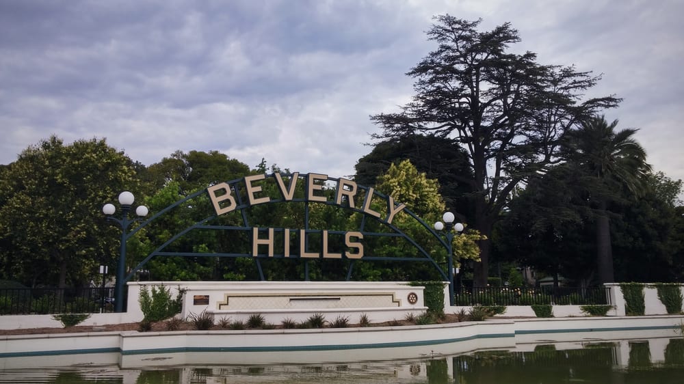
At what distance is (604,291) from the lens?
2542 cm

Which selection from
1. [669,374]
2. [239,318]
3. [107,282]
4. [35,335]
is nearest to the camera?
[669,374]

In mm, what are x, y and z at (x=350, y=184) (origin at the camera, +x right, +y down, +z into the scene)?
(350, -294, 22156)

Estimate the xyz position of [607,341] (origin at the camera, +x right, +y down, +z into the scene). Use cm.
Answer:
(920, 517, 1875)

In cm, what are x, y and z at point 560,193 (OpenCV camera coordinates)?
(1422, 7, 3525)

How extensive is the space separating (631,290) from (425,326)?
13.6m

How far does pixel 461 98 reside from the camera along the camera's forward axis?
3956 cm

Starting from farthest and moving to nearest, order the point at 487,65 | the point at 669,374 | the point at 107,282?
the point at 107,282 > the point at 487,65 > the point at 669,374

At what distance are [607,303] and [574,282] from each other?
32.4 metres

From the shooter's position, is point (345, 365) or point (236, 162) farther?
point (236, 162)

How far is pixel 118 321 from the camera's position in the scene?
17328mm

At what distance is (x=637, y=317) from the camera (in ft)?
78.3

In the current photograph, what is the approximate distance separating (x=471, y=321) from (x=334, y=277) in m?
7.14

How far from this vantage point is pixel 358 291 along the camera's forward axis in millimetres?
19109

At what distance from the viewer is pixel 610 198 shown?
120ft

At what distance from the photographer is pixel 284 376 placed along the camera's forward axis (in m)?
10.7

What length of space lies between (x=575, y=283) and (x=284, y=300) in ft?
136

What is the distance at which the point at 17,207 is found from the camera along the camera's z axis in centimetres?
2969

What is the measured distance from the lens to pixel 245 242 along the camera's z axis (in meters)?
24.5

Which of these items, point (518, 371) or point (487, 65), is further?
point (487, 65)

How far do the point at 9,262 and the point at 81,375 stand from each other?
90.3 ft

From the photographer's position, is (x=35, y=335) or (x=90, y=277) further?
(x=90, y=277)

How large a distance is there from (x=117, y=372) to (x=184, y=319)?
19.1 feet
